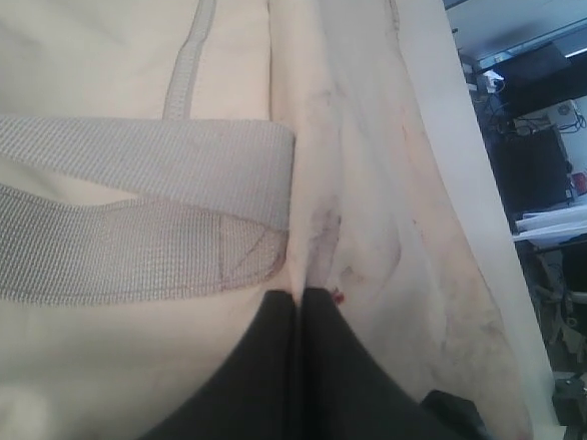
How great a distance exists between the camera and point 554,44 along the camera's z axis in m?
2.599

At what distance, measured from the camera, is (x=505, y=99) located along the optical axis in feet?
8.999

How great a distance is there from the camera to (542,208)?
2732 mm

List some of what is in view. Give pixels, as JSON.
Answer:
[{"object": "grey webbing handle", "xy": [123, 161]}]

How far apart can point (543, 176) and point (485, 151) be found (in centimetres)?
224.8

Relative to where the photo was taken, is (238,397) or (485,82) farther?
(485,82)

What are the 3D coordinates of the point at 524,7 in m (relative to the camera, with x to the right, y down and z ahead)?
(0.995, -0.916, 2.099)

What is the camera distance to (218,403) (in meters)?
0.072

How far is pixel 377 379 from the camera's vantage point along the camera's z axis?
0.266 feet

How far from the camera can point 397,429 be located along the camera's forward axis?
0.067 metres

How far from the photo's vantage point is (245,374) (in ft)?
0.264

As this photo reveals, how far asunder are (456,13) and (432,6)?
151.8 centimetres

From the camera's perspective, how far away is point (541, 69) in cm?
260.9

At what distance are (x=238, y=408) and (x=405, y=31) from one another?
562 millimetres

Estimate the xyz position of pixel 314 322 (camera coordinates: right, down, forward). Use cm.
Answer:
(0.4, 2.0, 10.0)

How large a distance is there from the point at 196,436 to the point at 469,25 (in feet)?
7.940

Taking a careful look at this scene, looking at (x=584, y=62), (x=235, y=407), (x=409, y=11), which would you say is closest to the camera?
(x=235, y=407)
